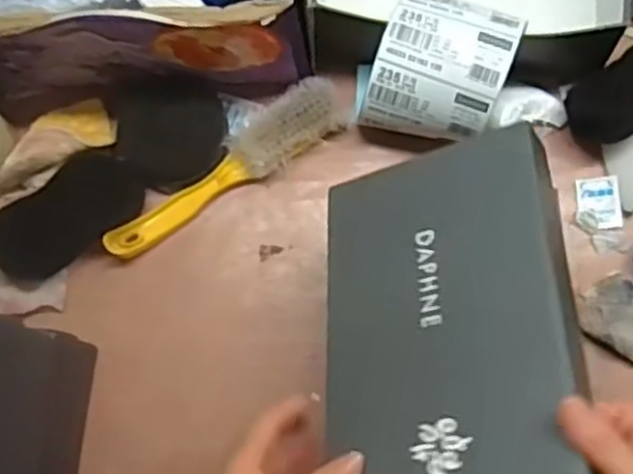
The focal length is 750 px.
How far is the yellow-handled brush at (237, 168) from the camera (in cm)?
64.5
